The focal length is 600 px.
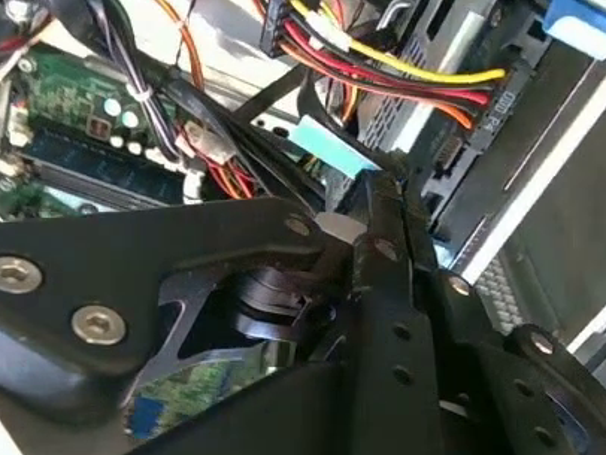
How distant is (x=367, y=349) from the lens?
0.082 m

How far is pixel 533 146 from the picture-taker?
0.160 metres

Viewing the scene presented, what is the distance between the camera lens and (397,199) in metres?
0.147

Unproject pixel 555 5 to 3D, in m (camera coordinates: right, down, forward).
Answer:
(0.059, -0.052, 0.135)

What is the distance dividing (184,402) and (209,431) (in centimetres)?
38.1

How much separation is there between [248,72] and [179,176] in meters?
0.065

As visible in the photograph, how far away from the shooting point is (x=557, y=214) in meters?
0.253

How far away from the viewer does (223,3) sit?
29.0 centimetres

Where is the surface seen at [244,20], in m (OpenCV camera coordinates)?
(-0.028, -0.101, 0.293)

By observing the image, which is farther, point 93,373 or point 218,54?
point 218,54

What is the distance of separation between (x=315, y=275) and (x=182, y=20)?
0.218 meters

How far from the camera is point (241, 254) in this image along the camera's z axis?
0.099 metres

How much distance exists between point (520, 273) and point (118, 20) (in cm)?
19.5

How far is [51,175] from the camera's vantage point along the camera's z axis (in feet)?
0.987

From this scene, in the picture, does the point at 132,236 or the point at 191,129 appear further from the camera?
the point at 191,129

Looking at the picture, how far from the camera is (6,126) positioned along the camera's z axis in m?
0.305

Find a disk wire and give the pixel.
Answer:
(327, 143)

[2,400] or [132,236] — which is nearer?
[2,400]
